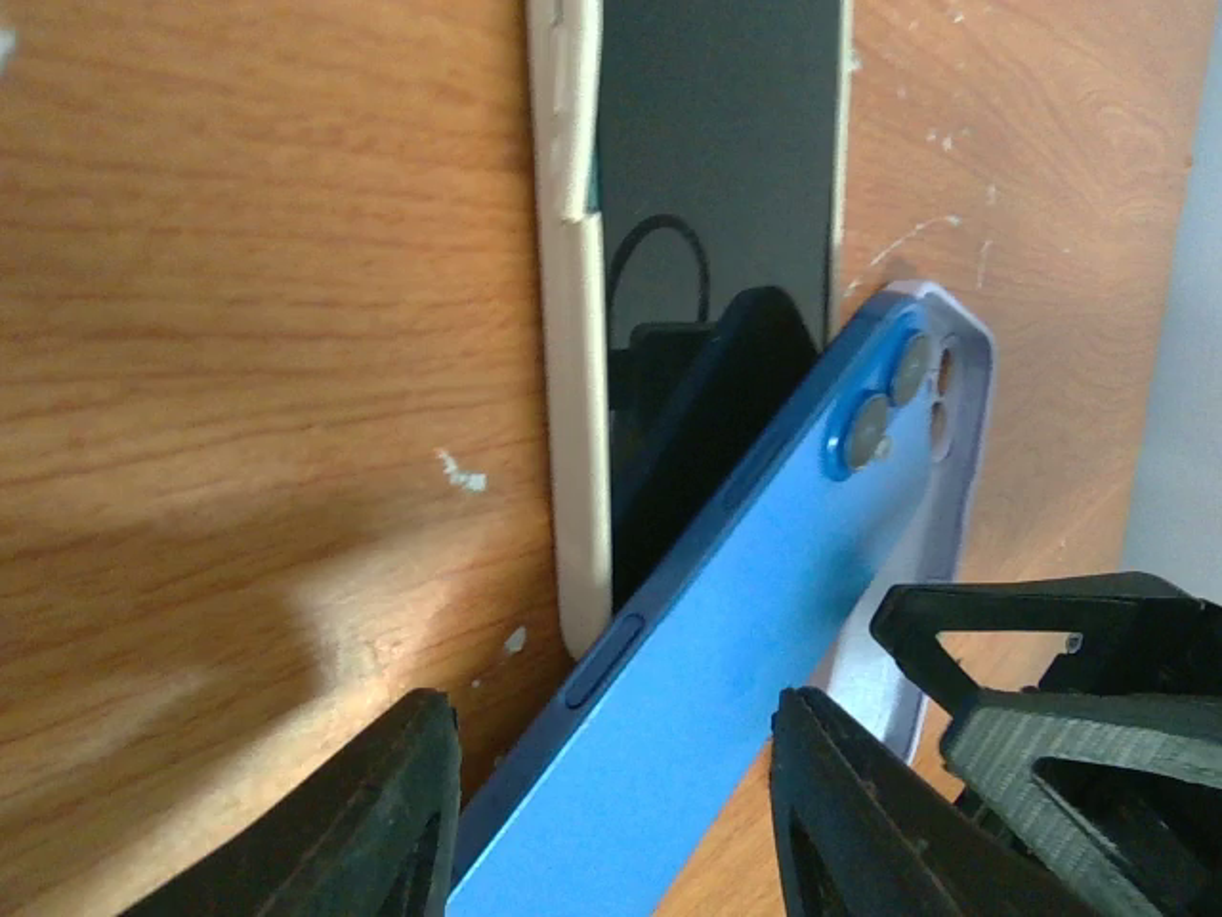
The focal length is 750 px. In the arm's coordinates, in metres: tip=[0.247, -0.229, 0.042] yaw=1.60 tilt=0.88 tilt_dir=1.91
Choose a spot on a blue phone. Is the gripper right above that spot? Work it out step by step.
Blue phone: at (600, 803)
Spot straight below the gripper: (457, 658)
Offset right in the picture ≈ 0.014 m
Offset up in the picture ≈ -0.025 m
Picture right, in the arm's axes = (cos(yaw), sin(yaw)) = (cos(1.60), sin(1.60)) = (-0.029, 1.000)
Picture up, in the arm's axes = (-sin(yaw), cos(yaw)) = (-1.000, -0.029)
Move = offset right × picture right + offset up × picture up = 0.014 × (-0.029, 1.000) + (-0.025) × (-1.000, -0.029) = (0.025, 0.015) m
Target = tip + move = (0.247, -0.229) + (0.025, 0.015) = (0.272, -0.214) m
Length of the move = √(0.025² + 0.015²) = 0.029 m
Lined up (within 0.02 m)? 0.029 ≥ 0.02, so no
